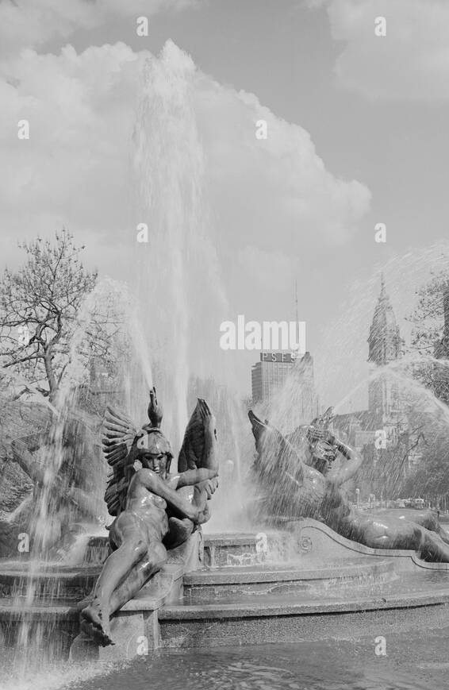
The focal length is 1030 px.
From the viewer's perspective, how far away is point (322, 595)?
1201 cm

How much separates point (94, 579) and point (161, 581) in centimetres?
94

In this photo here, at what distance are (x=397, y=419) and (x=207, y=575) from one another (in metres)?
26.6

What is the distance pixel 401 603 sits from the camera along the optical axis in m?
11.6

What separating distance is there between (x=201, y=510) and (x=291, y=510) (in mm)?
2854

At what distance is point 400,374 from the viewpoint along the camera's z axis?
30.8m

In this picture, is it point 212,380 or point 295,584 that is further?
point 212,380

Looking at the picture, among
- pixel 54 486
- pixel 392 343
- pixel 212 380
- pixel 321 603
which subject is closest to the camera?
pixel 321 603

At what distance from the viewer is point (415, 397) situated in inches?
1342

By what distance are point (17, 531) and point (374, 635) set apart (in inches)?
257

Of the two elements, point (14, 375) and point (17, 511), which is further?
point (14, 375)

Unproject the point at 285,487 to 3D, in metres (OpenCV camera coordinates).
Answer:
(0.87, 2.01, 14.54)

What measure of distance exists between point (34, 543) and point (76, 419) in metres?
2.63

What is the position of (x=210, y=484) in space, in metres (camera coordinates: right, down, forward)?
(-0.16, 1.65, 12.20)

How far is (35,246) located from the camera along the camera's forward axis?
36.9 metres

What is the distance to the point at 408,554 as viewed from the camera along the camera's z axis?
1465cm

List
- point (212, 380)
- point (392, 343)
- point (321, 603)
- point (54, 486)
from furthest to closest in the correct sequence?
point (392, 343) → point (212, 380) → point (54, 486) → point (321, 603)

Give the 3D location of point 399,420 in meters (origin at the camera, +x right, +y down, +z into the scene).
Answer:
(6.39, 2.75, 37.48)

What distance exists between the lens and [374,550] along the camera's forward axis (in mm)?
14441

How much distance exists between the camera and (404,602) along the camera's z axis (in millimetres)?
11689

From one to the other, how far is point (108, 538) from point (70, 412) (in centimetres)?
533

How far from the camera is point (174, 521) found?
38.3 feet
